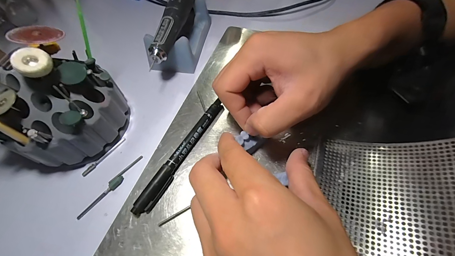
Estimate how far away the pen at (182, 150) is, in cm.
20.8
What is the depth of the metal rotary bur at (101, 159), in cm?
21.6
